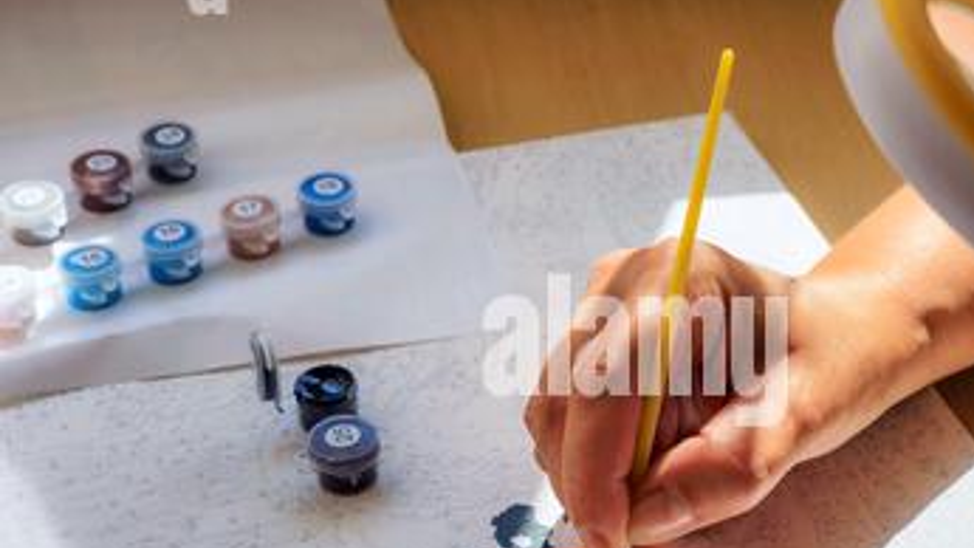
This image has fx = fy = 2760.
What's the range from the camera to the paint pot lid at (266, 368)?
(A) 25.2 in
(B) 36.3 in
(B)
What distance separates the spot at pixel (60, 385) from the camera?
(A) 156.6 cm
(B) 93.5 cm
(B)
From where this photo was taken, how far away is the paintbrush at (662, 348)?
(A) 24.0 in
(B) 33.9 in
(B)
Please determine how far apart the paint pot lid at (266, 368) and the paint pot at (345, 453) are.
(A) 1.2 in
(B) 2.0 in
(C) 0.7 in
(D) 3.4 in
(B)
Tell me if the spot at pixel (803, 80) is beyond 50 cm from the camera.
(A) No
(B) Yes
(B)
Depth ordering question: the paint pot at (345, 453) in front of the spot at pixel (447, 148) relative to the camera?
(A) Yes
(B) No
(A)
